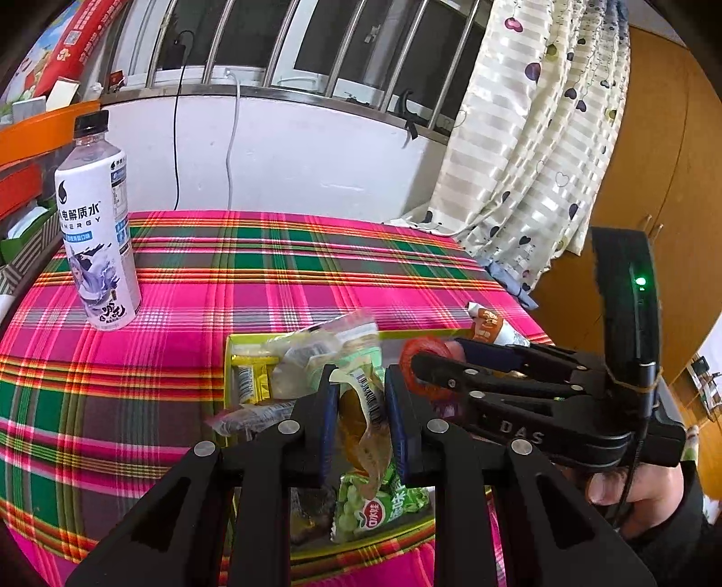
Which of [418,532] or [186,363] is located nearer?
[418,532]

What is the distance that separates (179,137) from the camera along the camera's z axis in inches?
16.78

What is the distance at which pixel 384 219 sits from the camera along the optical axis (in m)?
0.74

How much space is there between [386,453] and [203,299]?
228 mm

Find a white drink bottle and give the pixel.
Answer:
[97,225]

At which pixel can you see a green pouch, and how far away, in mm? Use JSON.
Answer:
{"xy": [374, 505], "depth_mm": 122}

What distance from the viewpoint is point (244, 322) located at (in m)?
0.24

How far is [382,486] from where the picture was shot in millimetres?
129

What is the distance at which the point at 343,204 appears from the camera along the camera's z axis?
0.68 m

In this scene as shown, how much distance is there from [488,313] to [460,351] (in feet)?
0.28

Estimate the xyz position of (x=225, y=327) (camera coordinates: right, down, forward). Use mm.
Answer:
(-121, 22, 231)

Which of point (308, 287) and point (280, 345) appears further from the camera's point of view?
point (308, 287)

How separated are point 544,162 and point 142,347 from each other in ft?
3.30

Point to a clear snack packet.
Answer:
(363, 425)

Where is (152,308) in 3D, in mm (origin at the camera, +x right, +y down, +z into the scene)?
(-200, 5, 215)

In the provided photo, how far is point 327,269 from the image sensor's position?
0.35 meters

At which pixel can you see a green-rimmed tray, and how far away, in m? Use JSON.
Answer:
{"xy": [227, 361], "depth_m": 0.173}

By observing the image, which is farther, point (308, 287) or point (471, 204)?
point (471, 204)

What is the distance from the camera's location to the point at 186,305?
9.20 inches

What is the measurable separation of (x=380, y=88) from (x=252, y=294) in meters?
0.63

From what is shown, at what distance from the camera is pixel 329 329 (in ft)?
0.63
